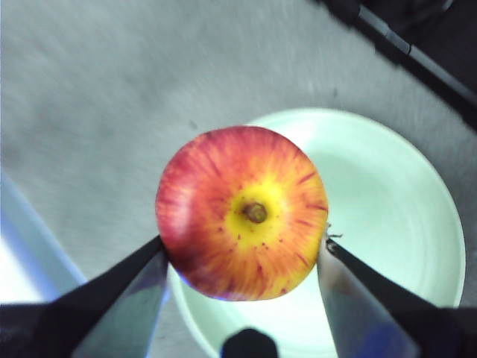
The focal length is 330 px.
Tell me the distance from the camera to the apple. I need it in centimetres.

11.1

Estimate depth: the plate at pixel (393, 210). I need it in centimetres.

25.2

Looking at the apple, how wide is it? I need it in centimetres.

6.0

